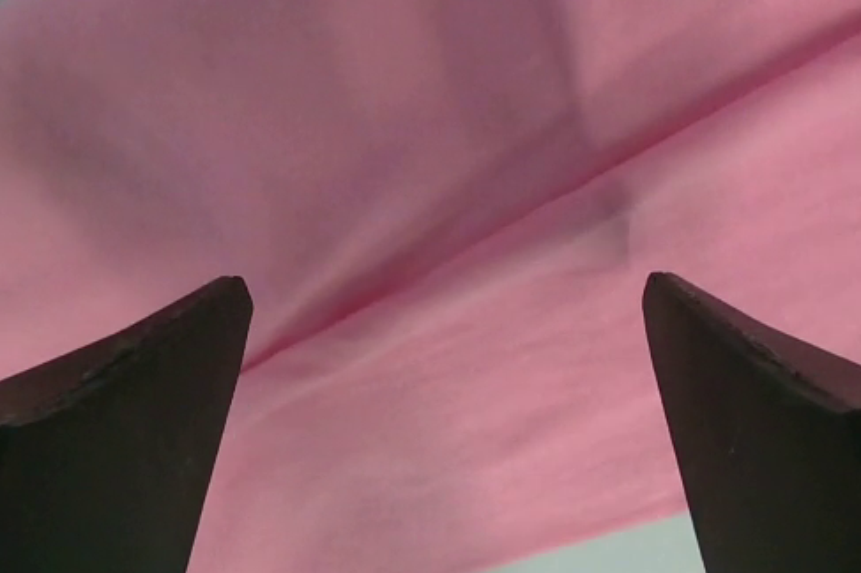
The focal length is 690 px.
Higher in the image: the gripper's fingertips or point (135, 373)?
the gripper's fingertips
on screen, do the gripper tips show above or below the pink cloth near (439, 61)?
below
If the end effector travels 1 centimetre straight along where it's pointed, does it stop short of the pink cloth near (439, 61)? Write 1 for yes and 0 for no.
1
